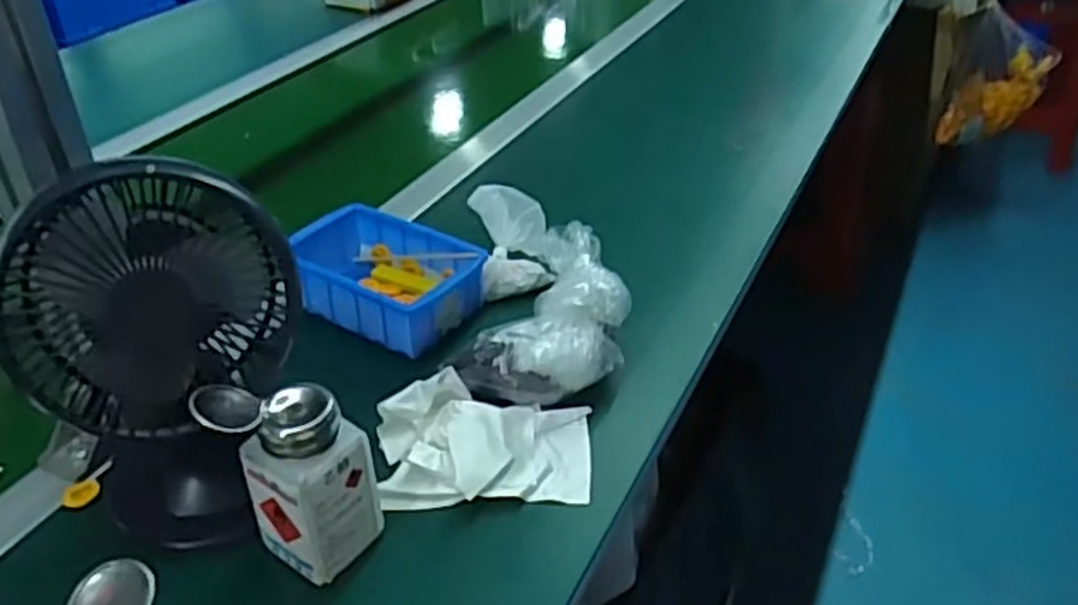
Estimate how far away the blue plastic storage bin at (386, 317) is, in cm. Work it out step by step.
Endpoints: (289, 238), (475, 311)
True span ~ 15.2 cm
Span in the image = sqrt((475 - 289)**2 + (311 - 238)**2) = 200 px
Focal length ~ 860 px
Distance = focal length * true span / span in the image = 860 * 15.2 / 200 = 65.4 cm
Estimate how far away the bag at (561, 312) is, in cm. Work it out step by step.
Endpoints: (514, 187), (514, 404)
True span ~ 16.0 cm
Span in the image = 404 - 187 = 217 px
Distance = focal length * true span / span in the image = 860 * 16.0 / 217 = 63.4 cm
